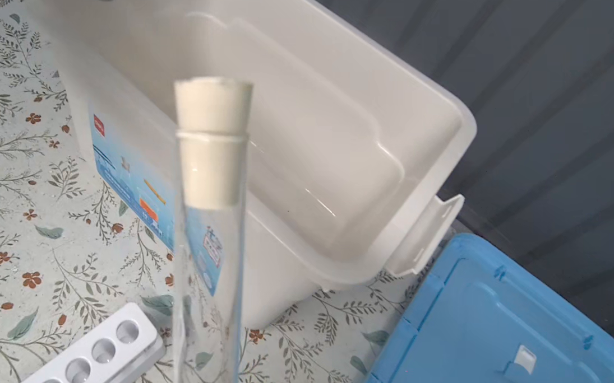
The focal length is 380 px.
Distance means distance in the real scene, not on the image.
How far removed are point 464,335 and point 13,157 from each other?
1.700 feet

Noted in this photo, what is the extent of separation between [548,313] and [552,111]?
214mm

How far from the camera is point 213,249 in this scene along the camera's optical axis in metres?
0.071

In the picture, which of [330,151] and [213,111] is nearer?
[213,111]

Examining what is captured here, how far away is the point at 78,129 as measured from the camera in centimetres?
34.2

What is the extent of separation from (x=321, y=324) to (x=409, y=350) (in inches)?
3.55

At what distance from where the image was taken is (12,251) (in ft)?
0.967

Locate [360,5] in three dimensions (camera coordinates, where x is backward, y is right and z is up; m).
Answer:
(-0.539, 0.059, 0.223)

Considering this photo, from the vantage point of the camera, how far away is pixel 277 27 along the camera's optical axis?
0.415 m

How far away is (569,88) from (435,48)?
0.438 feet

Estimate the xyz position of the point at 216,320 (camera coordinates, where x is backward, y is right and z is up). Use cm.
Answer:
(-7.3, -1.8, -2.5)

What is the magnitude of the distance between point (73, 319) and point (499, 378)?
424 millimetres

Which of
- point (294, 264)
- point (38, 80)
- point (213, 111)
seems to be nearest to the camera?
point (213, 111)

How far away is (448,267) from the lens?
49.7 centimetres

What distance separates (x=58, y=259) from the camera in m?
0.310

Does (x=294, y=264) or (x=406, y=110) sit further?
(x=406, y=110)

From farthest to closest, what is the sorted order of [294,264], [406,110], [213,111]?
[406,110], [294,264], [213,111]

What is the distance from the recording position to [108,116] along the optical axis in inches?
10.99

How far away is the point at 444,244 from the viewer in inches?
20.80

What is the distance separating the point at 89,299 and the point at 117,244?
0.060 m

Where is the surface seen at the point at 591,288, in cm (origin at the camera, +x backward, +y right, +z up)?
(-55.1, 32.4, -11.2)

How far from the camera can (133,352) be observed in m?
0.254

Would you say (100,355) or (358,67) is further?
(358,67)
